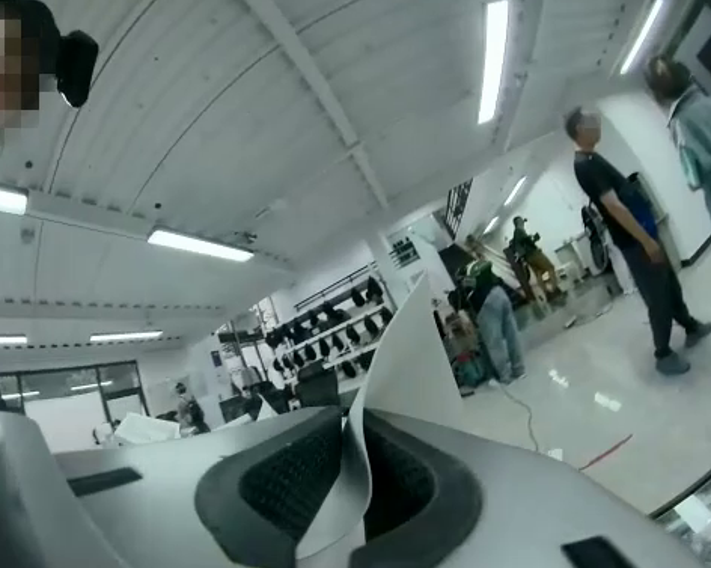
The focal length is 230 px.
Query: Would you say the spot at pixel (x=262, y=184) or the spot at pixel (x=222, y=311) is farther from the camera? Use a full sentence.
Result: Out of the spot at pixel (x=262, y=184) and the spot at pixel (x=222, y=311), the one further from the camera is the spot at pixel (x=222, y=311).
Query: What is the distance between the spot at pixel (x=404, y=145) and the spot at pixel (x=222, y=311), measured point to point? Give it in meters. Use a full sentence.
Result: The spot at pixel (x=404, y=145) and the spot at pixel (x=222, y=311) sit about 4.57 metres from each other.
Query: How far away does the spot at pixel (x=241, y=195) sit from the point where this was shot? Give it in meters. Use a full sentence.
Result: The estimated depth of the spot at pixel (x=241, y=195) from the camera is 2.15 metres.
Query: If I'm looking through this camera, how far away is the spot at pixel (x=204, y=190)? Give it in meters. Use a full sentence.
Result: The camera is separated from the spot at pixel (x=204, y=190) by 1.84 metres.
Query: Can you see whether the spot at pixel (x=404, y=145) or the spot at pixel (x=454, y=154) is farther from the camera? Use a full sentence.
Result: Between the spot at pixel (x=404, y=145) and the spot at pixel (x=454, y=154), the greater distance from the camera belongs to the spot at pixel (x=454, y=154).
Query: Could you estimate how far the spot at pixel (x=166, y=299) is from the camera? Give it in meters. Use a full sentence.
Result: Along the camera's viewing axis, the spot at pixel (x=166, y=299) is 3.08 metres out.
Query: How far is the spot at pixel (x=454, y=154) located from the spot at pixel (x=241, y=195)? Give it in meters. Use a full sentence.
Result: The real-world distance between the spot at pixel (x=454, y=154) and the spot at pixel (x=241, y=195) is approximately 2.95 metres.
